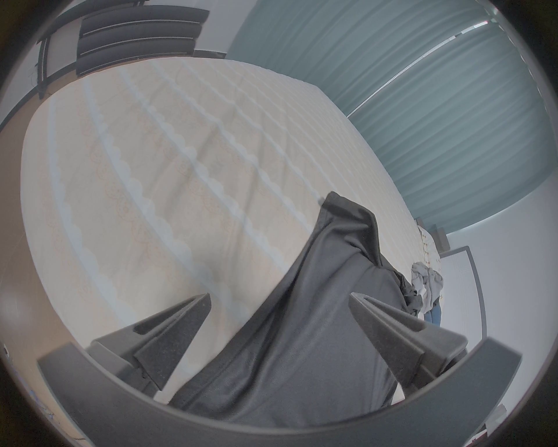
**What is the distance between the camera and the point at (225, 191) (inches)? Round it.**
About 7 in.

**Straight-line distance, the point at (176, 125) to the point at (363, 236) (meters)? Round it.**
About 0.36 m.

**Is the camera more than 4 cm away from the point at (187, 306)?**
Yes.

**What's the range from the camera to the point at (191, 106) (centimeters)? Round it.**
About 18 cm.

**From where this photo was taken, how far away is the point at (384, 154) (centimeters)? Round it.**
About 116 cm.

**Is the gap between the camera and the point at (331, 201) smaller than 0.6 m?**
Yes.

